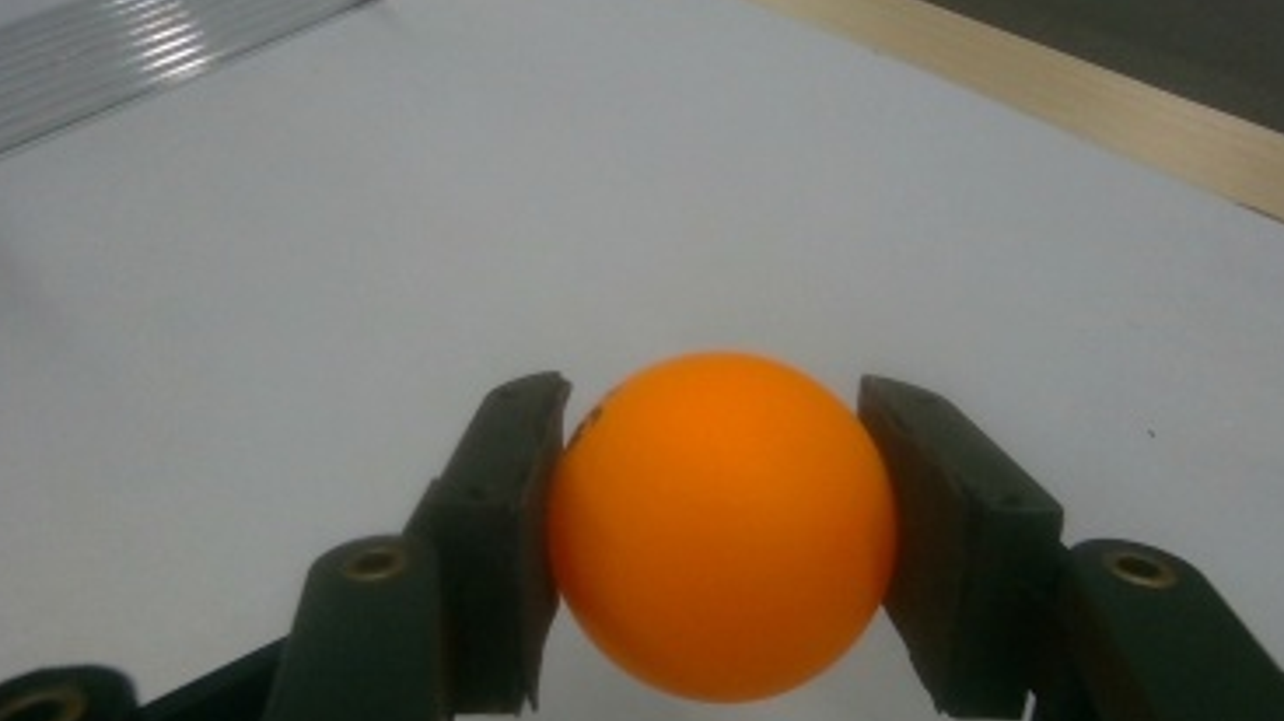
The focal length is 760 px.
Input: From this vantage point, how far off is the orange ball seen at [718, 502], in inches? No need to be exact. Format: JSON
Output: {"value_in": 3}
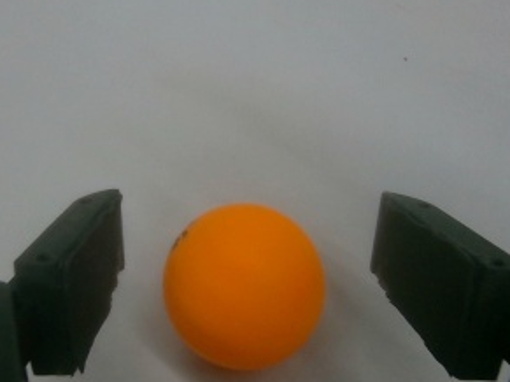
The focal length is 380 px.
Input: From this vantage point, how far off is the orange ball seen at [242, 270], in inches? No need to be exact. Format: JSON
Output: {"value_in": 3}
